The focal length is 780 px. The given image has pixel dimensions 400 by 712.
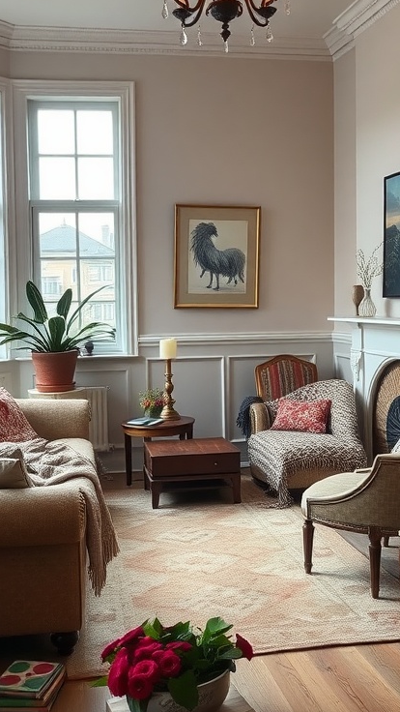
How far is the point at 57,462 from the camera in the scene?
390cm

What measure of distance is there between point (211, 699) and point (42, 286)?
4.10m

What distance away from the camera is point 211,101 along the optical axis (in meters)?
5.89

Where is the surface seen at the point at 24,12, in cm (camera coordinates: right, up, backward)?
(-120, 234, -533)

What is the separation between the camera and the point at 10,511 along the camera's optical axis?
2.74 m

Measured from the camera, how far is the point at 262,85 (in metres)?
5.95

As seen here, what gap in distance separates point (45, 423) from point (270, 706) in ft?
8.66

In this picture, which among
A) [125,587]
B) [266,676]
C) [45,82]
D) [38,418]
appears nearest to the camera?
[266,676]

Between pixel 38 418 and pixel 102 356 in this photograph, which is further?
pixel 102 356

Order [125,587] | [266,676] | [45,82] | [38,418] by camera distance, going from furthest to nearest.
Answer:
[45,82], [38,418], [125,587], [266,676]

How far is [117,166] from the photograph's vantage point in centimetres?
589

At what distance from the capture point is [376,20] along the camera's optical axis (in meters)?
5.08

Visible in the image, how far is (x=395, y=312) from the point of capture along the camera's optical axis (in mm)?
5003

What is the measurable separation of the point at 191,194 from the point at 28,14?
1.68 metres

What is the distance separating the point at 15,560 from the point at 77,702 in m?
0.53

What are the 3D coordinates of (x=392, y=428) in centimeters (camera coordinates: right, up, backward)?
(123, -46, -499)

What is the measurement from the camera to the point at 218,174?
593 cm

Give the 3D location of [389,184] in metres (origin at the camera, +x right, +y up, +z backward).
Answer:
(1.20, 1.09, -4.94)

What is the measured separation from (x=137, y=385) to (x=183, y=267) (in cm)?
96

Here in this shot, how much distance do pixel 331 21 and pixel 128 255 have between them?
2.21 meters

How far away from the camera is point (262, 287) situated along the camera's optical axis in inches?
239

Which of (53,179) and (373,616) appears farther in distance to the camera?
(53,179)
